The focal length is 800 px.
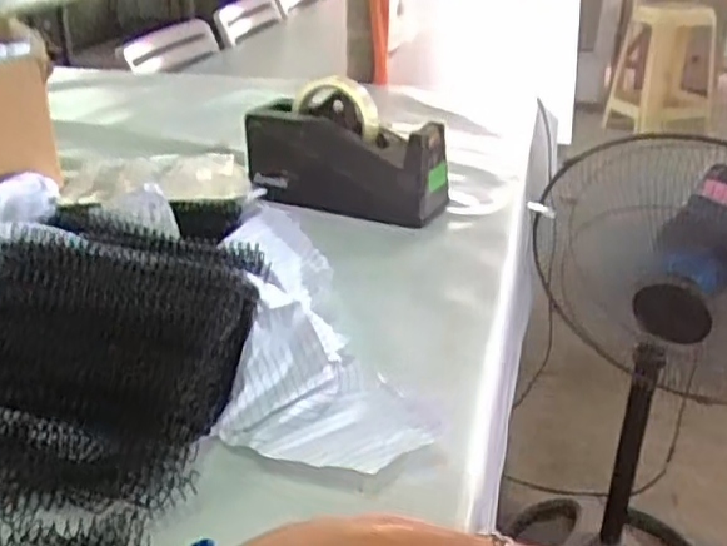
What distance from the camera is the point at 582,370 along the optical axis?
5.950 ft

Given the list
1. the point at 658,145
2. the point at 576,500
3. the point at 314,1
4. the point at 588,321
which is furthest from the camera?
the point at 314,1

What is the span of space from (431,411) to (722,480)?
123.8 cm

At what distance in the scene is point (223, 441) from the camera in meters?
0.47

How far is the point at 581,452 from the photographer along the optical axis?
64.22 inches

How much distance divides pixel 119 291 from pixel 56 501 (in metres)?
0.14

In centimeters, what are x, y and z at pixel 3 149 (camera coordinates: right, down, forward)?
(-30.1, -10.3, 66.8)

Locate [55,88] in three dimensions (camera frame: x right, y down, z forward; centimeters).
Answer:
(-50.8, -30.4, 131.8)

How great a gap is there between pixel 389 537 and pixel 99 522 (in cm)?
19.7

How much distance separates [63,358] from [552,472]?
130.4 cm

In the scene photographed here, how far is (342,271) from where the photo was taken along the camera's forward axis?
2.188 ft

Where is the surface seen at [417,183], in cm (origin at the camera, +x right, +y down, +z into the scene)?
(5.1, -8.4, 75.0)

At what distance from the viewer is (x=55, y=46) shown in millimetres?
2485

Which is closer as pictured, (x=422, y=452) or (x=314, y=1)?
(x=422, y=452)

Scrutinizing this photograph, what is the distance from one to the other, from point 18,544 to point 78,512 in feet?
0.10

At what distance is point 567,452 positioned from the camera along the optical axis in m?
1.63

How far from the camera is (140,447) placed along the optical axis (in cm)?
43.1

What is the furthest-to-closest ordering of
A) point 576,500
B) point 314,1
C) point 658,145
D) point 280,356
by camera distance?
1. point 314,1
2. point 576,500
3. point 658,145
4. point 280,356

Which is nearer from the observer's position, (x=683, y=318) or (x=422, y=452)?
(x=422, y=452)

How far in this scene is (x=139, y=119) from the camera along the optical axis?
1.33m

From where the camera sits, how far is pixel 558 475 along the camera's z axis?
158.0 cm

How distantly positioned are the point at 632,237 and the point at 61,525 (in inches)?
28.62

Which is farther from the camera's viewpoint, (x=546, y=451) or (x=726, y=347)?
(x=546, y=451)
